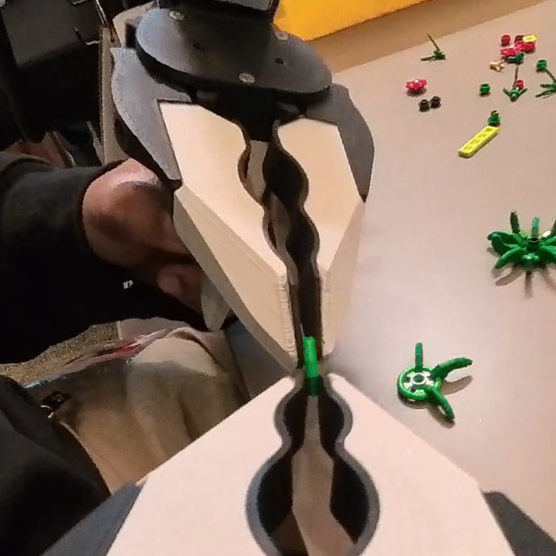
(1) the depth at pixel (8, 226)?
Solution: 31.0 cm
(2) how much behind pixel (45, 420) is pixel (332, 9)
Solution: 30.7 cm
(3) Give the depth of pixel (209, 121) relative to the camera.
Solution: 21.3 cm
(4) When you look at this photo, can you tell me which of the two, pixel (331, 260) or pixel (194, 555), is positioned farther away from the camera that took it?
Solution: Pixel (331, 260)
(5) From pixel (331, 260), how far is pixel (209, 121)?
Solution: 6.9 cm
